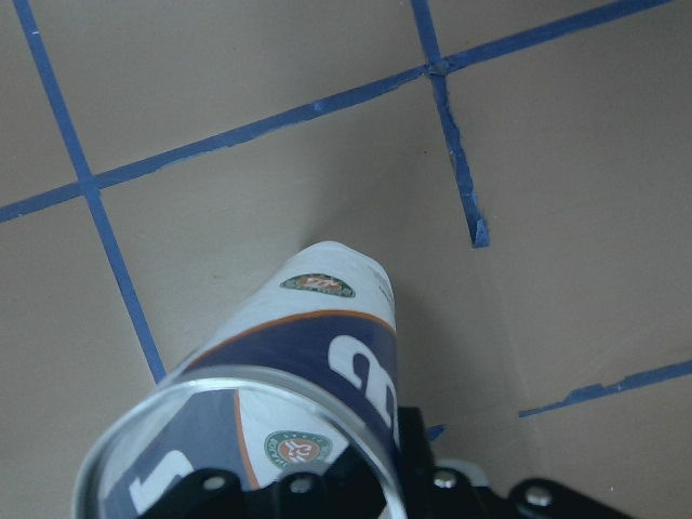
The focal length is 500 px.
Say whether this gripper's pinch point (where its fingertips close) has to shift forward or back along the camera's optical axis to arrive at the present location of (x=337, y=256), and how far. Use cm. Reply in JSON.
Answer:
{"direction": "forward", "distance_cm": 10.6}

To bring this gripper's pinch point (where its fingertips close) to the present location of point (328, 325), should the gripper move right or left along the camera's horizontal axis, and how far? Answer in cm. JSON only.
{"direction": "left", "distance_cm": 1.9}

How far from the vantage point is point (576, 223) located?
12.93 inches

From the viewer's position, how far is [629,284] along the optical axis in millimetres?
333

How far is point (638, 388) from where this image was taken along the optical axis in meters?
0.345

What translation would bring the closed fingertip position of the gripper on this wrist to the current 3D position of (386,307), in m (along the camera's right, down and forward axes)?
(0.005, -0.036, 0.072)

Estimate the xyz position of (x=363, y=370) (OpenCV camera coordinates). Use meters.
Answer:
(0.004, 0.033, 0.150)

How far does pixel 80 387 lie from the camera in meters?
0.370

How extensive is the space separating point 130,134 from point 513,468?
0.355 metres

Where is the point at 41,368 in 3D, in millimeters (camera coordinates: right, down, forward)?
(-229, 81, 369)

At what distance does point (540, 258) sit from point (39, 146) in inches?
13.68

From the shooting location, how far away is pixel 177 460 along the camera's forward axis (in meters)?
0.165

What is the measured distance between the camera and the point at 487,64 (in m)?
0.315

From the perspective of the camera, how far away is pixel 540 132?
32.0cm

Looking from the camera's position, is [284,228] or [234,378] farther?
[284,228]

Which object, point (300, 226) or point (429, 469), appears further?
point (300, 226)

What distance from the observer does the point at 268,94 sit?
0.326m

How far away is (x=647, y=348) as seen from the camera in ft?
1.115

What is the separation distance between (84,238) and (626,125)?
36.9 centimetres

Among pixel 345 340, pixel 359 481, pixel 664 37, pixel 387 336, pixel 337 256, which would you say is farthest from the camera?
pixel 664 37

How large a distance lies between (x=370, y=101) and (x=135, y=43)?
0.517ft

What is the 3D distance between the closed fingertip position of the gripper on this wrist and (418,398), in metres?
0.203

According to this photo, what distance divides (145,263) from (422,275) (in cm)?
19.3

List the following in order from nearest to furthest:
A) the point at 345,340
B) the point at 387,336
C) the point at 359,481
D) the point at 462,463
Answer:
1. the point at 359,481
2. the point at 345,340
3. the point at 387,336
4. the point at 462,463

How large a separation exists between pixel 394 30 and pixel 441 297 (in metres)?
0.176

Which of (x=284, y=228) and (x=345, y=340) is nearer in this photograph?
(x=345, y=340)

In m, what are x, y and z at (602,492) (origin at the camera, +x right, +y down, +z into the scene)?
(0.182, 0.169, 0.360)
